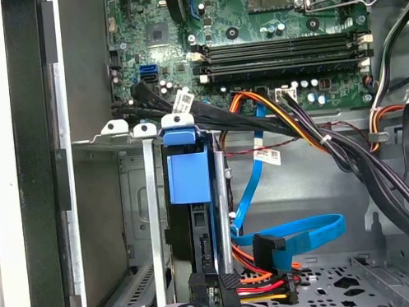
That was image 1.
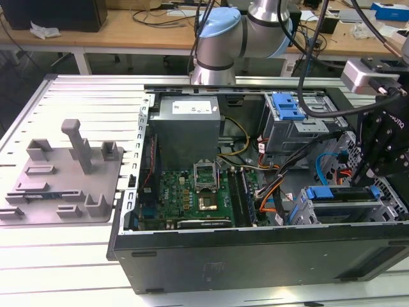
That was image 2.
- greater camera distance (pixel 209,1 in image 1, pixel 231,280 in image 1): pixel 209,1 in image 1
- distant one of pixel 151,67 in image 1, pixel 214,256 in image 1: pixel 151,67 in image 1
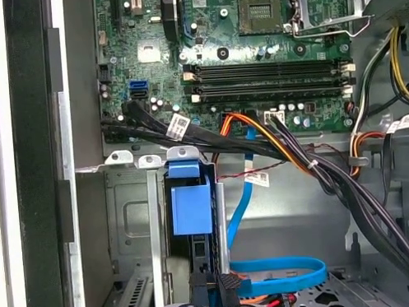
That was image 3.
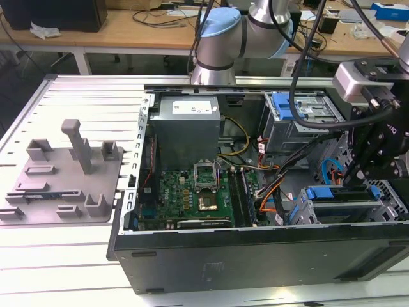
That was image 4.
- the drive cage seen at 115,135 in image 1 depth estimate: 180 mm
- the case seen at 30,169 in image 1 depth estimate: 160 mm
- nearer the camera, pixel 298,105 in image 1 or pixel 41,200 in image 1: pixel 41,200 in image 1
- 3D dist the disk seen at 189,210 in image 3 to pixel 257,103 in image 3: 169 mm
